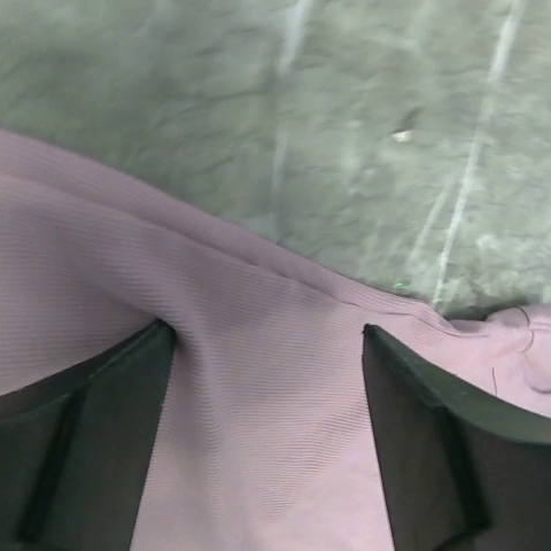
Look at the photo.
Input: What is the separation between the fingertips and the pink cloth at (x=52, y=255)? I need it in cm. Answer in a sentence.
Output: The Euclidean distance from the gripper fingertips to the pink cloth is 6.8 centimeters.
